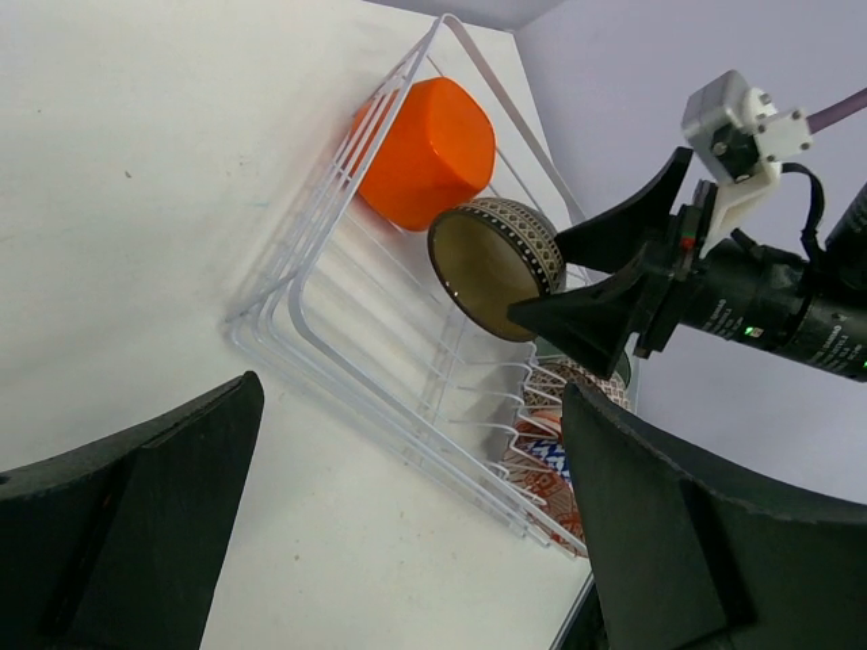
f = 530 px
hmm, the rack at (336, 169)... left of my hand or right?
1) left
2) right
1
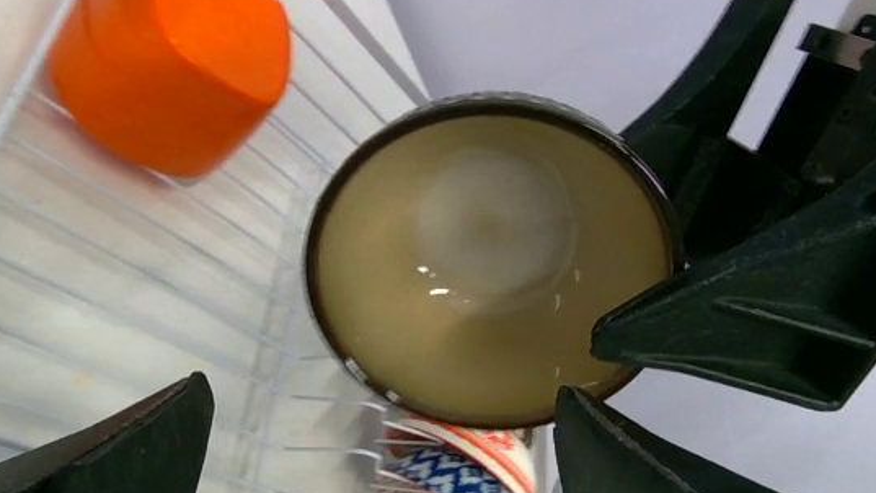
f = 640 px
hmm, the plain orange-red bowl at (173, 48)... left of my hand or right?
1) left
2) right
1
